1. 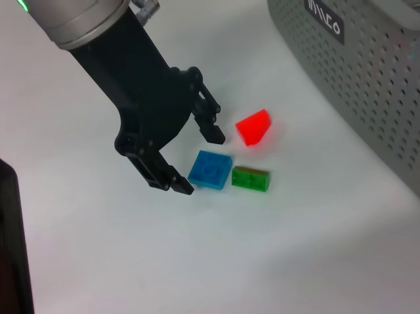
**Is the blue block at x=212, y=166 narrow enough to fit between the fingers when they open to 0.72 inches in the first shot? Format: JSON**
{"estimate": false}

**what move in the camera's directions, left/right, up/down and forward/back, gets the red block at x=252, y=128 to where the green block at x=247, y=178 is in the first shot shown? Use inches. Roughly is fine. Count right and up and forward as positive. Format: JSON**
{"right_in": 0, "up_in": -2, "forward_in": -1}

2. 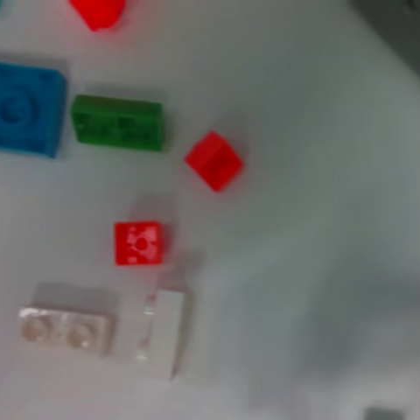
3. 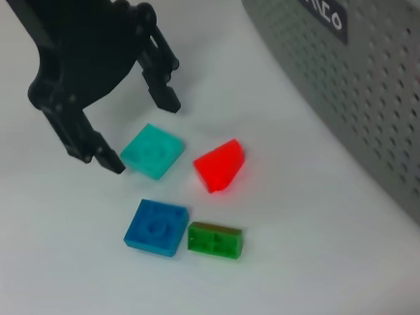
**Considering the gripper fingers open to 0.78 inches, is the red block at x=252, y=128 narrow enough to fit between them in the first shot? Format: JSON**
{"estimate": false}

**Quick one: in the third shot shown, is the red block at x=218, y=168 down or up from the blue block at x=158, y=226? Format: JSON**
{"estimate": "up"}

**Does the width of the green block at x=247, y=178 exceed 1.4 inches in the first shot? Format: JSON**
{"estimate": false}

